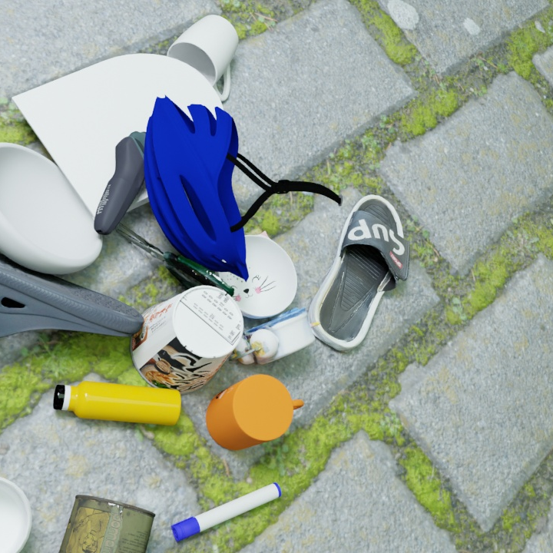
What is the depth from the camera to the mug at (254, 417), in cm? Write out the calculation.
Opposite edges: (216, 443), (300, 399)
Physical size across the line of sight ≈ 11.6 cm
Size in the image = √((300 − 216)² + (443 − 399)²) = 95 px
Focal length ≈ 700 px
Depth = focal length × physical size / size in the image = 700 × 11.6 / 95 = 85.5 cm
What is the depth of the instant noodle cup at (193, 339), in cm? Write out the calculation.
Opposite edges: (132, 337), (242, 336)
Physical size across the line of sight ≈ 13.3 cm
Size in the image = √((242 − 132)² + (337 − 336)²) = 110 px
Depth = focal length × physical size / size in the image = 700 × 13.3 / 110 = 84.6 cm
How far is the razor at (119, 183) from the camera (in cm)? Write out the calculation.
Opposite edges: (139, 131), (108, 234)
Physical size across the line of sight ≈ 13.3 cm
Size in the image = √((139 − 108)² + (234 − 131)²) = 108 px
Depth = focal length × physical size / size in the image = 700 × 13.3 / 108 = 86.2 cm
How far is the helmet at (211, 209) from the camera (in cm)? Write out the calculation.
Opposite edges: (156, 99), (340, 202)
Physical size across the line of sight ≈ 25.5 cm
Size in the image = √((340 − 156)² + (202 − 99)²) = 211 px
Depth = focal length × physical size / size in the image = 700 × 25.5 / 211 = 84.6 cm
